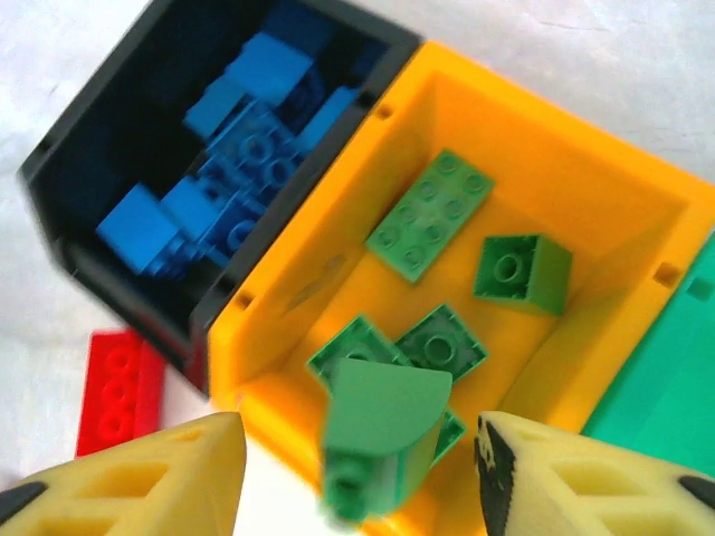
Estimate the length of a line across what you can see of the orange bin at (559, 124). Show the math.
True size: about 11.9 cm
Opposite edges: (314, 191), (596, 402)
Size in pixels = sqrt((596 - 314)^2 + (402 - 191)^2) = 352 px
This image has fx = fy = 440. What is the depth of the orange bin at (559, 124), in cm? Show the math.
Depth = focal length * true size / size in pixels = 440 * 11.9 / 352 = 14.9 cm
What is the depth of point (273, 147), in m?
0.212
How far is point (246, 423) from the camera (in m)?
0.194
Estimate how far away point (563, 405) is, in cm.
13.8
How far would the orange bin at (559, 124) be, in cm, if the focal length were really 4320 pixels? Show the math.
Depth = focal length * true size / size in pixels = 4320 * 11.9 / 352 = 146.0 cm
